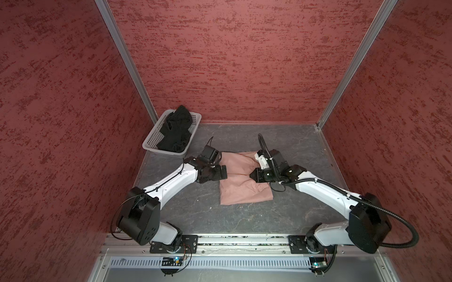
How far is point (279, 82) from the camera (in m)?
1.006
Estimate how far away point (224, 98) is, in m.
1.098
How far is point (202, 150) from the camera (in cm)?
109.8
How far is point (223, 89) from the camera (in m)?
1.048
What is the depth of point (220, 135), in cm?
117.3
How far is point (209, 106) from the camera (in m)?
1.150
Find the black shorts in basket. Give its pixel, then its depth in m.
(179, 120), 1.130 m
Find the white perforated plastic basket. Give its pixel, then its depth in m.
(195, 117), 1.167 m
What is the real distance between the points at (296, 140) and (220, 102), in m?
0.567
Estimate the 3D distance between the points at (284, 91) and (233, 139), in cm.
44.7
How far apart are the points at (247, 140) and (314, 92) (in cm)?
52.1
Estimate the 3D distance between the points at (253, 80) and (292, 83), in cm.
23.3
